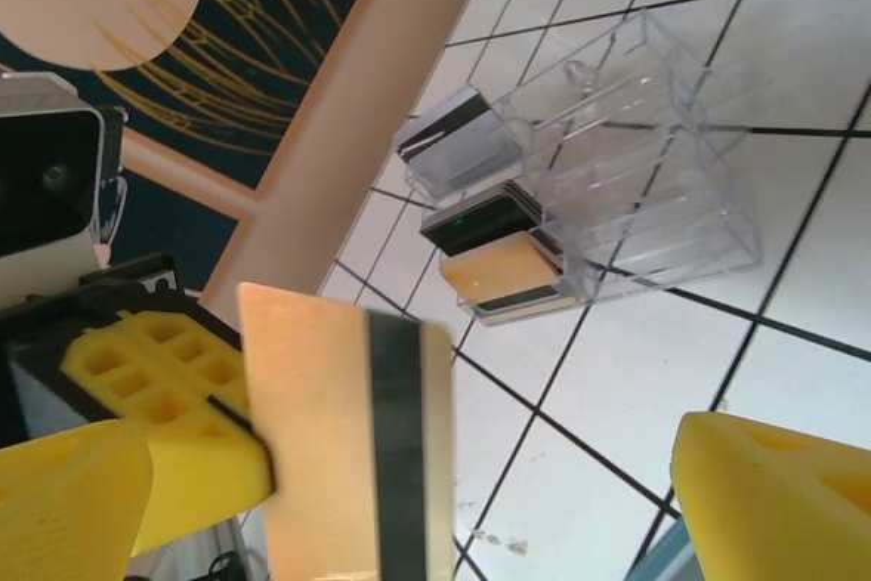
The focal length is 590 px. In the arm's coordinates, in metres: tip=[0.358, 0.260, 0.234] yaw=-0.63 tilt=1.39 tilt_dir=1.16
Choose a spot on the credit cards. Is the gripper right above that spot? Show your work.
Credit cards: at (494, 263)
Spot straight below the gripper: below the picture
Offset right in the picture ≈ -0.109 m
Offset up in the picture ≈ 0.225 m
Picture right, in the arm's axes = (cos(yaw), sin(yaw)) = (cos(-0.63), sin(-0.63)) = (0.808, -0.589)
Picture up, in the arm's axes = (-sin(yaw), cos(yaw)) = (0.589, 0.808)
Move = offset right * picture right + offset up * picture up = -0.109 * (0.808, -0.589) + 0.225 * (0.589, 0.808) = (0.044, 0.246) m
Target = tip + move = (0.358, 0.260) + (0.044, 0.246) = (0.402, 0.506) m
Distance to move = sqrt(0.044^2 + 0.246^2) = 0.250 m
Lined up (within 0.02 m)? 0.250 >= 0.02, so no
